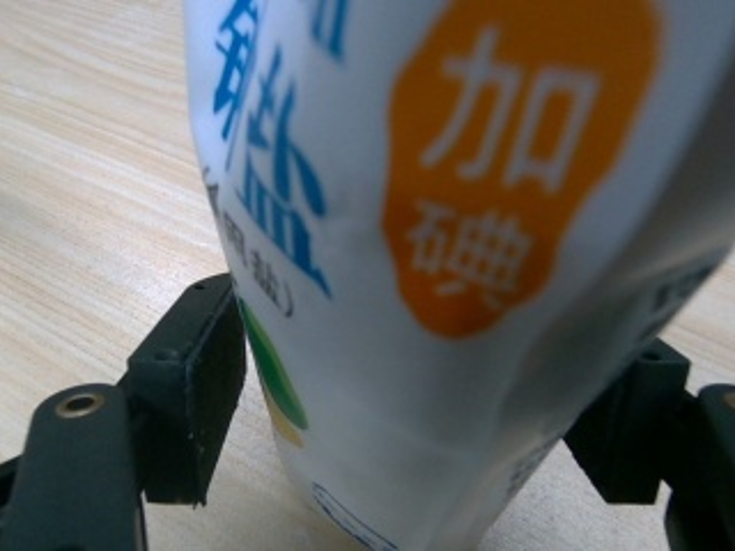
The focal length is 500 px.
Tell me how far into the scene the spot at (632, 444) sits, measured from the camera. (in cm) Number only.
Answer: 7.4
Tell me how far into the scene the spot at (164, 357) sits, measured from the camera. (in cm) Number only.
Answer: 6.6
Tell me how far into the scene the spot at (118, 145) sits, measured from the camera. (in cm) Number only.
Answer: 19.7
